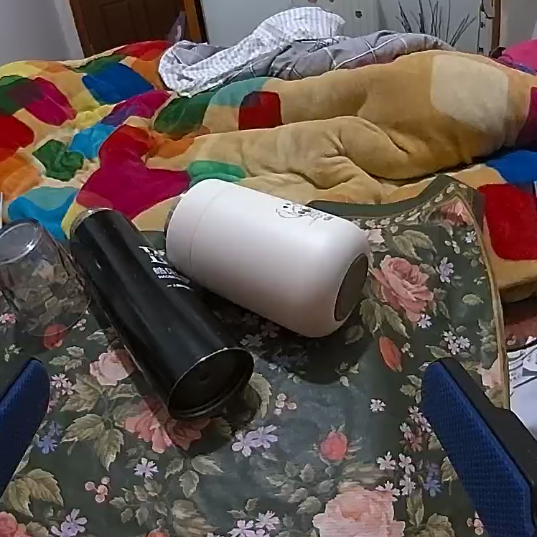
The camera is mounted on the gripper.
How wide must the gripper open to fit around the black tumbler at [187, 357]? [mm] Answer in JSON.
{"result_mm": 59}
Could you estimate how far the white tumbler at [294, 263] is from the camera? [mm] Answer in JSON.
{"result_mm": 272}
Depth of the patchwork quilt at [39, 140] from the viewer? [mm] Answer in JSON.
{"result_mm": 824}
